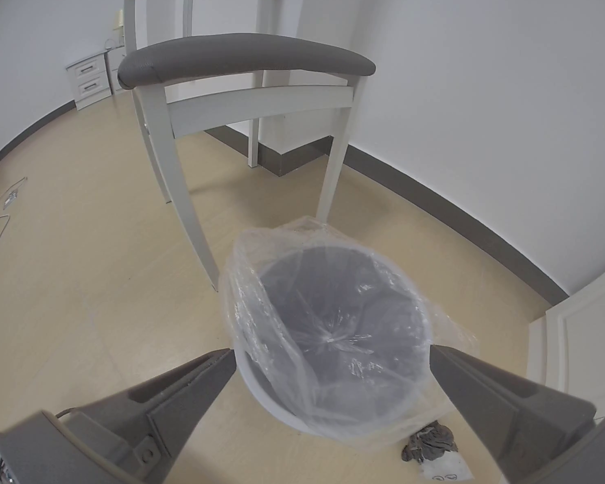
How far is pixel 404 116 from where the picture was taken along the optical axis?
60.1 centimetres

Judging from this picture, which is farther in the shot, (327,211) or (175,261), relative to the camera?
(327,211)

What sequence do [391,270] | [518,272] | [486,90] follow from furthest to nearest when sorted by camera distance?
1. [518,272]
2. [486,90]
3. [391,270]

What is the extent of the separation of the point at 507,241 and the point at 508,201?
0.163 metres

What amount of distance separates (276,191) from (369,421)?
66.7cm

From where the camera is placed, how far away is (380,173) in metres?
0.786

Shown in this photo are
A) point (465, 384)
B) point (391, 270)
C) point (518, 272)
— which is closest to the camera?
point (465, 384)

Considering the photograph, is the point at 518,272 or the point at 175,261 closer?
the point at 175,261

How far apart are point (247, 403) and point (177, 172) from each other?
398 mm

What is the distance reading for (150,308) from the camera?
418 millimetres

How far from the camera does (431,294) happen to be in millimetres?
515

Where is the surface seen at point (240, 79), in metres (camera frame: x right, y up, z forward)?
(-0.216, 0.528, 0.580)

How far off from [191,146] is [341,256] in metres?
0.893

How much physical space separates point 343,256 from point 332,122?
71.8cm

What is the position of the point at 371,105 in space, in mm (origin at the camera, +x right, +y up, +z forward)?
(236, 497, 652)

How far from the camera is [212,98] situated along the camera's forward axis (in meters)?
0.204

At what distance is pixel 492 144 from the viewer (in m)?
0.455

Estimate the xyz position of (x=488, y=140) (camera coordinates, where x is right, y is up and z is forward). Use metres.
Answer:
(0.564, 0.321, 0.458)

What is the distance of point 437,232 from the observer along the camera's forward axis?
26.73 inches

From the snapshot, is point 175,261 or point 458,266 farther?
point 458,266

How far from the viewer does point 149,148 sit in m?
0.466

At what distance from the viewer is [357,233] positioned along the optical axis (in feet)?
2.064
